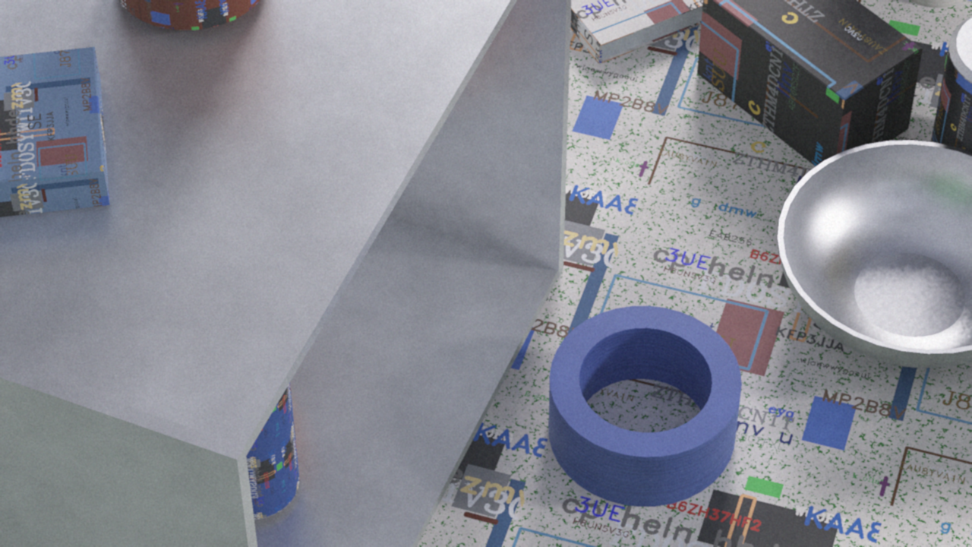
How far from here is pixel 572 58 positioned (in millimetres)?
1698

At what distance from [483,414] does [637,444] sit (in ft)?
0.363

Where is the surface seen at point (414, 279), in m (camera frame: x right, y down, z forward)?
(-0.044, 0.004, 1.563)

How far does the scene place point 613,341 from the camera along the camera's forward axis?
148.9 cm

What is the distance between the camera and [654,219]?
160.5cm

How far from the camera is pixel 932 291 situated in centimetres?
156.1

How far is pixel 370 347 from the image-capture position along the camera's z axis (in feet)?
5.017

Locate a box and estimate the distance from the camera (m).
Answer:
(811, 71), 1.586 m

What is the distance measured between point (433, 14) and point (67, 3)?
185 mm

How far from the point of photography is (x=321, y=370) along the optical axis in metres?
1.518

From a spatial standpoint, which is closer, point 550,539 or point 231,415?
point 231,415

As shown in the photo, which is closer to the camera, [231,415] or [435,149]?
[231,415]

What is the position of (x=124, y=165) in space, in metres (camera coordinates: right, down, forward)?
(-0.173, -0.051, 1.222)

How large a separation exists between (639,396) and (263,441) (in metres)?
0.245

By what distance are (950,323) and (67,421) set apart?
61.7 centimetres

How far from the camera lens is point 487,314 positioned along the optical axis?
154.5 centimetres

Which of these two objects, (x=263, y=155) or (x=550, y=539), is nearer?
(x=263, y=155)

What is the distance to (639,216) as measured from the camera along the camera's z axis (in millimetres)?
1607
